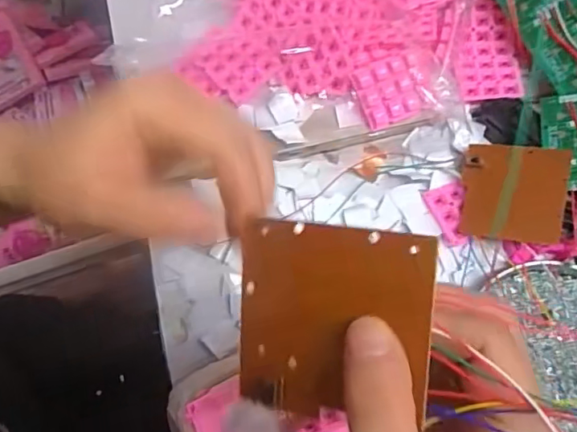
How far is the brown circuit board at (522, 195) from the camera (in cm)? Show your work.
Endpoints: (462, 195), (567, 195)
Physical size ≈ 7.8 cm
Size in the image = 567 − 462 = 105 px
Focal length ≈ 530 px
Distance = focal length × physical size ÷ size in the image = 530 × 7.8 ÷ 105 = 39.4 cm
